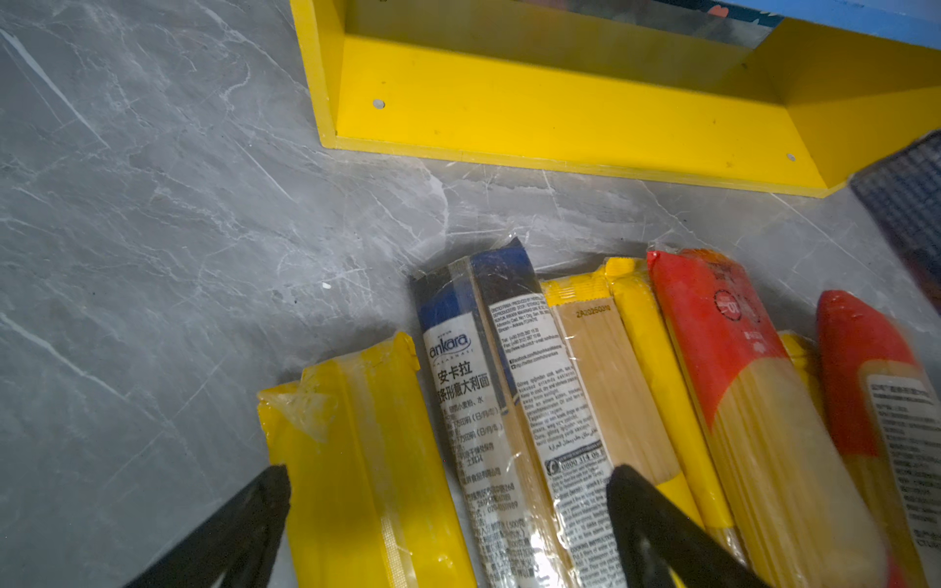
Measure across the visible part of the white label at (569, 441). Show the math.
Actual size ≈ 3.5 cm
Opposite edges: (538, 452), (598, 431)
Apparent size = √((598 - 538)² + (452 - 431)²) = 64 px
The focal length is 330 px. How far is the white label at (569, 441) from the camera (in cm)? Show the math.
Distance = focal length × actual size / apparent size = 330 × 3.5 / 64 = 18.0 cm
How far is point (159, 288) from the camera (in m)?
0.201
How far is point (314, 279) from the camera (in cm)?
22.1
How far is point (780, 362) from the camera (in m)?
0.208
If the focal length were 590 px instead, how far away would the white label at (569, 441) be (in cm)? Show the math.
Distance = focal length × actual size / apparent size = 590 × 3.5 / 64 = 32.3 cm
